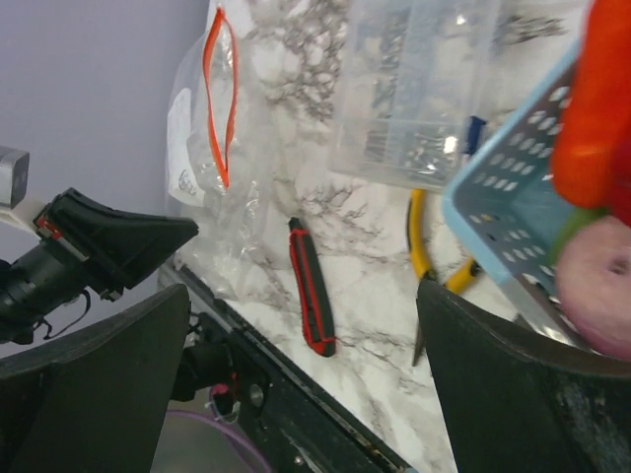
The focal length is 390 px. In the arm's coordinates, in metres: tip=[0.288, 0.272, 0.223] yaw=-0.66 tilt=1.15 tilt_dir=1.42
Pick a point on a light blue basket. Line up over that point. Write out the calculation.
Light blue basket: at (505, 211)
Going straight down, the gripper lands at: (513, 271)
Error right in the picture ≈ 0.005 m, after correcting for the viewing angle (in raw pixels, the point is left of the landing spot)
Error up in the picture ≈ 0.043 m
Picture right, in the arm's axes = (cos(yaw), sin(yaw)) = (cos(-0.66), sin(-0.66)) = (0.790, -0.613)
Picture up, in the arm's axes = (-sin(yaw), cos(yaw)) = (0.613, 0.790)
Move = error right × picture right + error up × picture up = 0.005 × (0.790, -0.613) + 0.043 × (0.613, 0.790) = (0.030, 0.031) m
Goal = tip + move = (0.288, 0.272) + (0.030, 0.031) = (0.318, 0.303) m
Length of the move = √(0.030² + 0.031²) = 0.043 m
Lined up before moving (within 0.02 m)? 0.043 ≥ 0.02, so no
